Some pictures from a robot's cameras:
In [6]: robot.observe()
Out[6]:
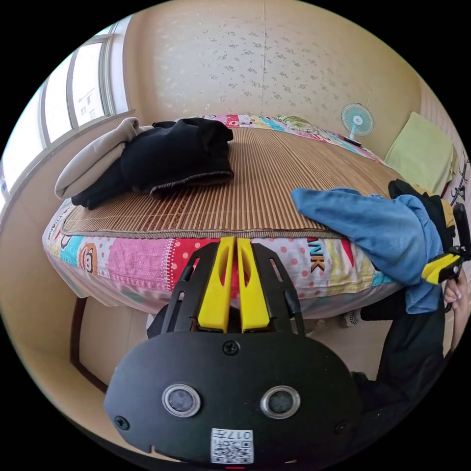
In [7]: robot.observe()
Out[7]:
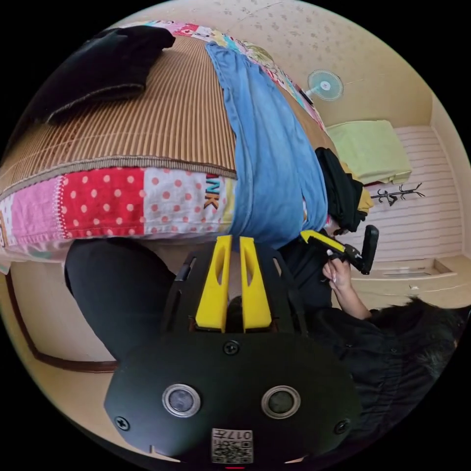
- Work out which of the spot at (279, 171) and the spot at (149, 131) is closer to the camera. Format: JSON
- {"answer": "spot at (149, 131)"}
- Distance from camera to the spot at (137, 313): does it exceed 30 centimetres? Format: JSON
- {"answer": false}
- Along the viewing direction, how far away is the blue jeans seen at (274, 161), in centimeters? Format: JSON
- {"answer_cm": 28.4}
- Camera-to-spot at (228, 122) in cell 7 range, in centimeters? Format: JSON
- {"answer_cm": 22.0}
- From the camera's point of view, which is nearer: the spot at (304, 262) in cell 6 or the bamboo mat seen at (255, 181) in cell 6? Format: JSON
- {"answer": "spot at (304, 262) in cell 6"}
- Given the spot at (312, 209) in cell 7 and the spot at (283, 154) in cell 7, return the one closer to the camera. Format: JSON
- {"answer": "spot at (283, 154) in cell 7"}
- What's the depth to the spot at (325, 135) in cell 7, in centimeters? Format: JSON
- {"answer_cm": 85.9}
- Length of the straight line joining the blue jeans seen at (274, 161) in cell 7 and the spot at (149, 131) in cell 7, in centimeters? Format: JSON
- {"answer_cm": 25.8}
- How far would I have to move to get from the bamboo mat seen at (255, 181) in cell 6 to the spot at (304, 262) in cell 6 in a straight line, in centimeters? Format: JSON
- {"answer_cm": 20.0}
